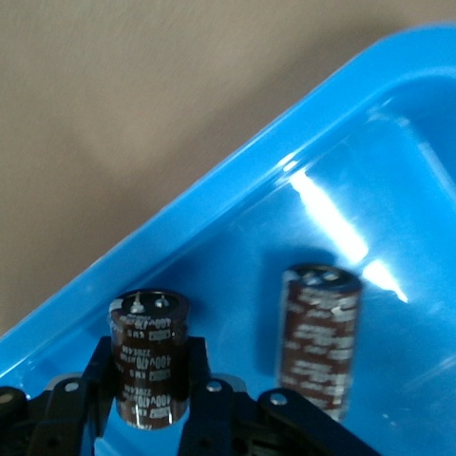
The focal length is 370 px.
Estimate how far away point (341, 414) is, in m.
0.147
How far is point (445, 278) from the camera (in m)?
0.152
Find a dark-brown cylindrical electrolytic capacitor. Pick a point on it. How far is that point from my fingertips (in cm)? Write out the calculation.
Where the fingertips would meet: pixel (151, 371), depth: about 16.4 cm
Dark-brown cylindrical electrolytic capacitor: pixel (148, 356), depth: about 12.9 cm
Forward = object depth - fingertip depth = 12.9 - 16.4 = -3.5 cm
Right of the fingertips: about 0.1 cm
Down from the fingertips: about -1.8 cm
Total distance = sqrt(forward^2 + right^2 + down^2) = sqrt((-3.5)^2 + 0.1^2 + (-1.8)^2) = 3.9 cm
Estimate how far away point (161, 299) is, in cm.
14.2
